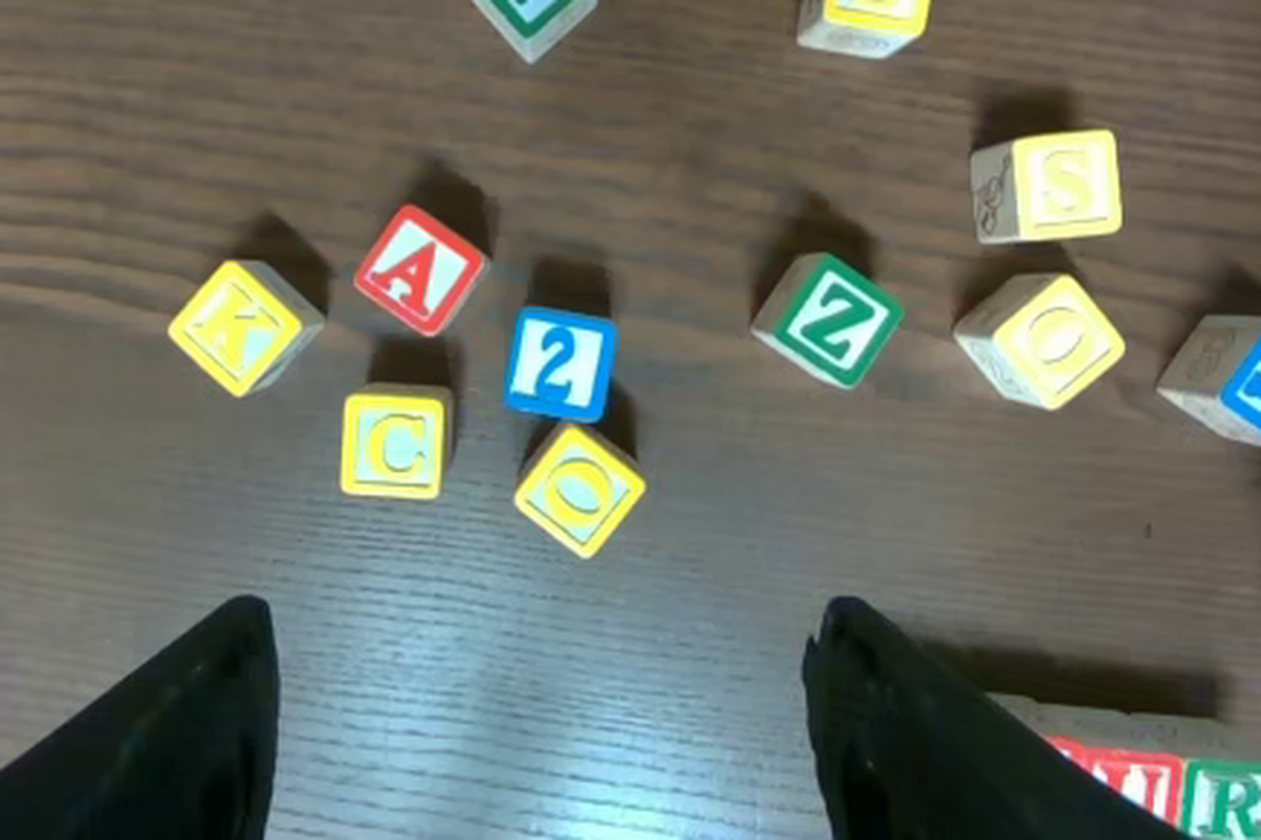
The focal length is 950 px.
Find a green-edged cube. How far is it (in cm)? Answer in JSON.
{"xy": [827, 320], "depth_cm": 27.6}
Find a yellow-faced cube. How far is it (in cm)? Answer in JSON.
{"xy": [581, 488], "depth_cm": 27.9}
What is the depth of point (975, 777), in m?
0.061
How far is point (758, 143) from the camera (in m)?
0.304
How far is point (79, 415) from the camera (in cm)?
31.2
